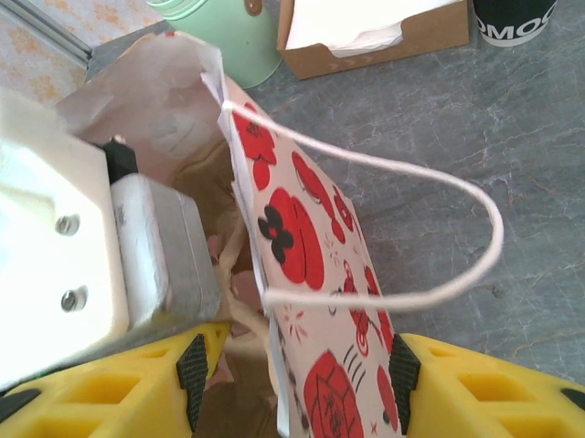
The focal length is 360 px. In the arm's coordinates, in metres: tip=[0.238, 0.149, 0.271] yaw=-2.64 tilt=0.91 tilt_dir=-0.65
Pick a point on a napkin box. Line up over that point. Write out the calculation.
Napkin box: pixel (437, 29)
Spot straight below the gripper: (438, 347)
Gap right in the picture ~ 0.045 m
Gap up in the picture ~ 0.305 m
Picture right, in the arm's axes = (cos(yaw), sin(yaw)) = (cos(-2.64), sin(-2.64)) = (-0.877, -0.481)
Picture up, in the arm's axes = (-sin(yaw), cos(yaw)) = (0.481, -0.877)
Move = gap right * picture right + gap up * picture up = 0.045 * (-0.877, -0.481) + 0.305 * (0.481, -0.877) = (0.107, -0.289) m
Goal = tip + move = (0.238, 0.149) + (0.107, -0.289) = (0.345, -0.140) m
Distance to move = sqrt(0.107**2 + (-0.289)**2) = 0.308 m
Lined up before the move (within 0.02 m)? 0.308 >= 0.02, so no
